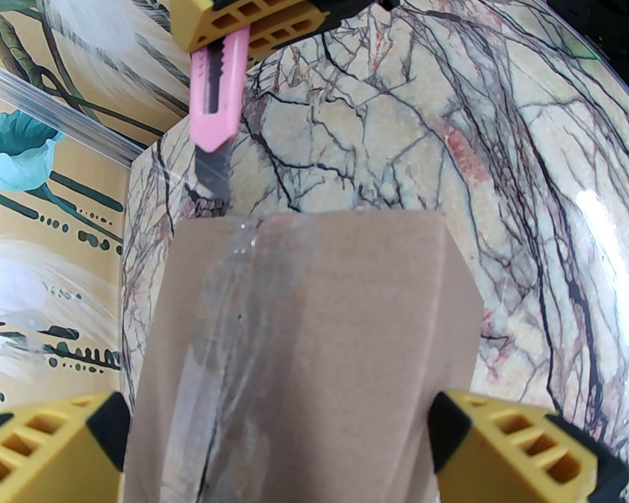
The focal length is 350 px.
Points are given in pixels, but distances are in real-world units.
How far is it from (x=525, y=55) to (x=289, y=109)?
0.950ft

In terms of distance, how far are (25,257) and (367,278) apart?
503 millimetres

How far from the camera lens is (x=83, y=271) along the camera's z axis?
18.01 inches

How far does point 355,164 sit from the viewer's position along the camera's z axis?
32.8 centimetres

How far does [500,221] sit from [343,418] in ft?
0.715

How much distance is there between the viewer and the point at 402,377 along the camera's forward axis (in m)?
0.088

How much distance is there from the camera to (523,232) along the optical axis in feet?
0.759

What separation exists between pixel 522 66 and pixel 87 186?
66.7 cm

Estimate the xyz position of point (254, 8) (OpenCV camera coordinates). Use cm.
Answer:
(-2.2, -9.7, 11.3)

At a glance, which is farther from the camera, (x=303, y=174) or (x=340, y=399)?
(x=303, y=174)

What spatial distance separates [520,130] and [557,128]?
0.128 feet

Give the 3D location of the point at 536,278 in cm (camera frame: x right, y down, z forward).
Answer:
(16.6, 2.1, 21.7)

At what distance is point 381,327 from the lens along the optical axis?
0.094 meters

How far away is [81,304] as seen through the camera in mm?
434

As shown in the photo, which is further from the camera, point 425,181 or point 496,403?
point 425,181

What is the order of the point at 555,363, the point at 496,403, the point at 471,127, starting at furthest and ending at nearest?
the point at 471,127
the point at 555,363
the point at 496,403

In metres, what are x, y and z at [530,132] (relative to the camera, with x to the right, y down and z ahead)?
(0.191, -0.100, 0.245)

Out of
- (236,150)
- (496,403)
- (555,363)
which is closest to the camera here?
(496,403)

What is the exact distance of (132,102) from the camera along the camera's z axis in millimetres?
527

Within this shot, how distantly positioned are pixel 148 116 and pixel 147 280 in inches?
12.99

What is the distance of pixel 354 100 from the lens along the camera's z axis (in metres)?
0.352

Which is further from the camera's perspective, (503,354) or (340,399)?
(503,354)

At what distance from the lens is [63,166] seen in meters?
0.476
